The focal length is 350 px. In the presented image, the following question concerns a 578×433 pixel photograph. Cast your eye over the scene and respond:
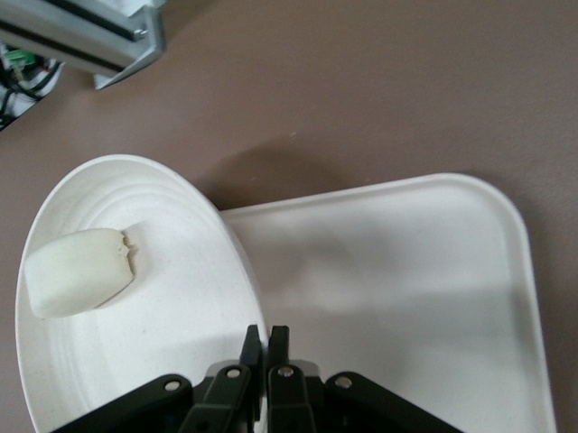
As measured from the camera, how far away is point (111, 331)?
0.213 m

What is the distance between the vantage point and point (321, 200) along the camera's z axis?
0.708 feet

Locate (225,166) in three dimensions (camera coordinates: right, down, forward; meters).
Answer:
(-0.049, -0.038, 0.259)

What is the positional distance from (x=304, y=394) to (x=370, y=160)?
14.0cm

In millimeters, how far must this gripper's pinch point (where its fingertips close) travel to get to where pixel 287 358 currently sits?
34

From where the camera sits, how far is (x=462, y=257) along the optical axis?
17.8cm

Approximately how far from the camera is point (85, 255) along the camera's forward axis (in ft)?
0.619

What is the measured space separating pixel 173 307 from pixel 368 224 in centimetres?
12.0

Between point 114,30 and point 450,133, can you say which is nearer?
point 450,133

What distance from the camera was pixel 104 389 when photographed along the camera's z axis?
212mm

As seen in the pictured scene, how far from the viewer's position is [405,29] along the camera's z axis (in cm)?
19.3

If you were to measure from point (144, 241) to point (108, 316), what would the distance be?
0.057 metres

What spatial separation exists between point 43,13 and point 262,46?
0.149m

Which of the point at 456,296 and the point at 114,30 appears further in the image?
the point at 114,30

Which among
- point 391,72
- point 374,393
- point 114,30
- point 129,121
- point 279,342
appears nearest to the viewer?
point 374,393

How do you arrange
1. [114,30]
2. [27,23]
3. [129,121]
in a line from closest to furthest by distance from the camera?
[27,23] → [114,30] → [129,121]

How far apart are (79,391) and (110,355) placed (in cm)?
3.0

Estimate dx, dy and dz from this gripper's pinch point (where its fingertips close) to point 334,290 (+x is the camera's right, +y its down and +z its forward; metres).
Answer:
(0.037, -0.016, 0.050)

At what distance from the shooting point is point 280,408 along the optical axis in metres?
0.092

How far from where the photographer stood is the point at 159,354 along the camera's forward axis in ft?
0.653

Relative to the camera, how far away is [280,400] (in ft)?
0.322

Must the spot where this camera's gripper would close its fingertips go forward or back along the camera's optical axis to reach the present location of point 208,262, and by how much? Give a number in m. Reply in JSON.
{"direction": "forward", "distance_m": 0.019}

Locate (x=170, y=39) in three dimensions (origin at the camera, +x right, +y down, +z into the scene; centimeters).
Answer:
(-10.0, -14.8, 28.6)

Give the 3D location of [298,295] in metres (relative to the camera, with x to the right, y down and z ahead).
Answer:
(0.005, 0.050, 0.227)

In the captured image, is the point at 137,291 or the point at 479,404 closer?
the point at 479,404

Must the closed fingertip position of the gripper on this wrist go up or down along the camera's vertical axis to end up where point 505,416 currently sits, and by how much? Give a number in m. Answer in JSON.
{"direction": "down", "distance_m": 0.038}

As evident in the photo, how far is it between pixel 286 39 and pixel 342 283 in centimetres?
16.4
